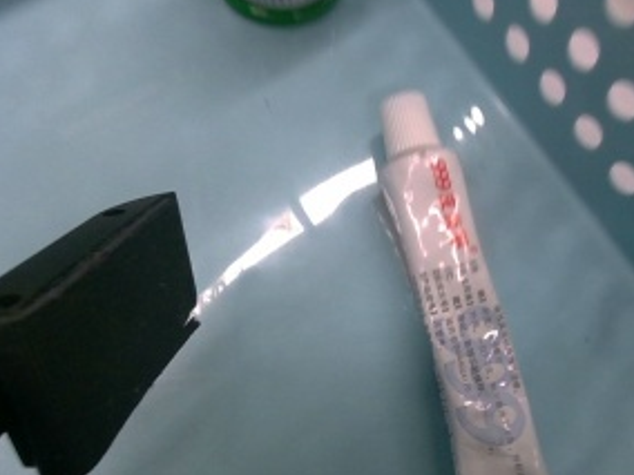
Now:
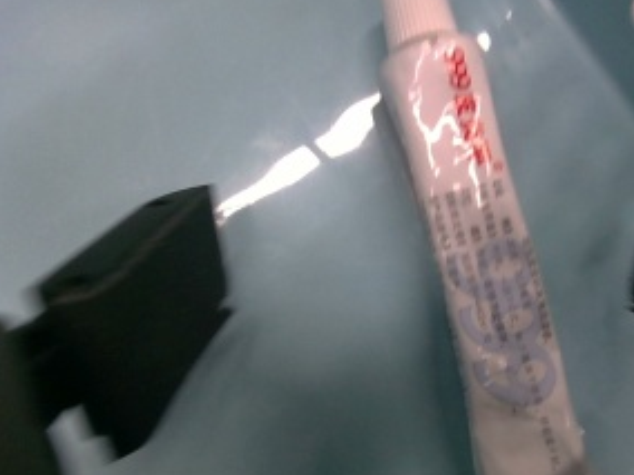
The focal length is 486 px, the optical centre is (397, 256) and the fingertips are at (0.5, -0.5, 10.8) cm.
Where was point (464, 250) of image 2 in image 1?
[448, 315]
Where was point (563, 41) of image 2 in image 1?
[525, 149]
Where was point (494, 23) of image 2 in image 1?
[470, 135]
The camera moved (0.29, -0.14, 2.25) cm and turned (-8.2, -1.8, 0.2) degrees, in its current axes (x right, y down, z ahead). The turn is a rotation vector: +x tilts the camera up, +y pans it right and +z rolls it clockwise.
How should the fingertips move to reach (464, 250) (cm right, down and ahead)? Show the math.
Match in image 1: (448, 315)
Lens distortion: small
Corrected for the turn = (448, 315) rotated by (8.2, 1.8, -0.2) degrees = (463, 245)
Shift in y = 245 - 250 = -5 px, too small to triangulate
Estimated depth ≈ 9.0 cm
Right of the camera = (x - centre x) · depth / focal length = (464 - 397) · 9.0 / 486 = 1.2 cm
Down from the camera = (y - centre y) · depth / focal length = (250 - 256) · 9.0 / 486 = -0.1 cm
From the fingertips = (right, down, depth) - fingertips = (1.2, -0.1, 9.0) - (0.5, -0.5, 10.8) = (0.7, 0.4, -1.8) cm
Between the fingers? yes
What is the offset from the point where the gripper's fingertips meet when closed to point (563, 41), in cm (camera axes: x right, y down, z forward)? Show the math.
Match in image 1: (525, 149)
Lens distortion: small
Corrected for the turn = (525, 149) rotated by (8.2, 1.8, -0.2) degrees = (547, 71)
Shift in y = 71 - 41 = 30 px
Pixels from centre = 71 - 256 = -185 px
Depth = (focal length · move down - pixels from centre · move ahead) / shift = (486 · (-0.14) - (-185) · 2.25) / 30 = (-68.04 - (-416.25)) / 30 = 348.21 / 30 = 11.6 cm
Right of the camera = (x - centre x) · depth / focal length = (563 - 397) · 11.6 / 486 = 4.0 cm
Down from the camera = (y - centre y) · depth / focal length = (41 - 256) · 11.6 / 486 = -5.1 cm
From the fingertips = (right, down, depth) - fingertips = (4.0, -5.1, 11.6) - (0.5, -0.5, 10.8) = (3.5, -4.6, 0.8) cm
Between the fingers? no
